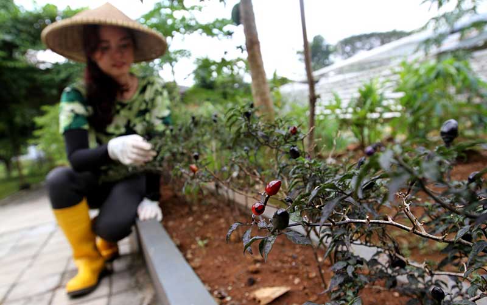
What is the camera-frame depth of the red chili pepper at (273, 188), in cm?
50.9
